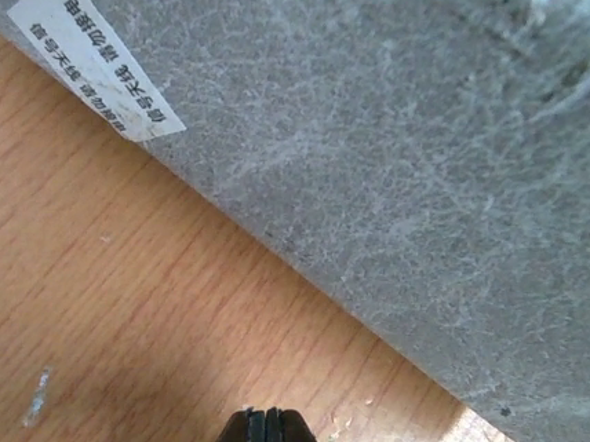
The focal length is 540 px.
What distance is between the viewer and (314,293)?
0.392 feet

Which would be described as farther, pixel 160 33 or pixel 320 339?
pixel 320 339

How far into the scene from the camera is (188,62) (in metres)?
0.078

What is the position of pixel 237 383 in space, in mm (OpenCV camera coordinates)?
(-12, 33, 108)

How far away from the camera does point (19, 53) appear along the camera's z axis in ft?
0.354

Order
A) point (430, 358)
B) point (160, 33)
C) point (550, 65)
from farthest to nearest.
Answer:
point (430, 358)
point (160, 33)
point (550, 65)

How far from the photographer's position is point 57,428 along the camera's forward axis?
0.309 ft

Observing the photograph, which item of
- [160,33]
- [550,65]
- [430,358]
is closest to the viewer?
[550,65]

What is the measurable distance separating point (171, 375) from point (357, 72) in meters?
0.069

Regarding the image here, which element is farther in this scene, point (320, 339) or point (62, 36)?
point (320, 339)

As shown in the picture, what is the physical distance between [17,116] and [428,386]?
10.6 cm

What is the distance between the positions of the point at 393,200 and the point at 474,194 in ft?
0.038

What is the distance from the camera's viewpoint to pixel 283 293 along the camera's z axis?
0.117m

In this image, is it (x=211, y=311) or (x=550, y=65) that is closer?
(x=550, y=65)

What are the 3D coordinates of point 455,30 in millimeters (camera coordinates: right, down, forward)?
(16, -19, 56)

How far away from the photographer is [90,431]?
9.6 cm

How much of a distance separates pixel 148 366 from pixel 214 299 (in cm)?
1.9

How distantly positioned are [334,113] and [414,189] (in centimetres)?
1.5

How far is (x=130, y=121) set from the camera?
95 millimetres

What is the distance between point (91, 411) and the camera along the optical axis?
3.82 inches

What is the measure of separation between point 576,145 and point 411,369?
0.078 m

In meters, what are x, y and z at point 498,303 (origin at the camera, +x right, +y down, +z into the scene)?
(0.030, 0.012, 0.080)

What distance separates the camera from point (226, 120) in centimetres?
8.3
